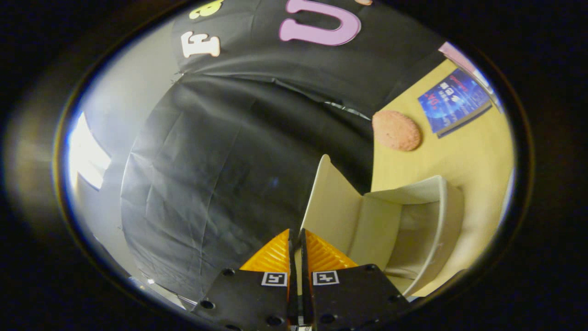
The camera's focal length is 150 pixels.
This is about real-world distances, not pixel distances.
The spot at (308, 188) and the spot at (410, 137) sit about 43.9 cm from each other.
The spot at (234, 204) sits 56.2 cm from the camera.
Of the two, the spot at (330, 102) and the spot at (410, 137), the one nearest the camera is the spot at (410, 137).
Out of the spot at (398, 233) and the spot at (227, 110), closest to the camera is the spot at (398, 233).
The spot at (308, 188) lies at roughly 61.2 cm from the camera.
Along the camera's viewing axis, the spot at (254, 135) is 61.9 cm out.
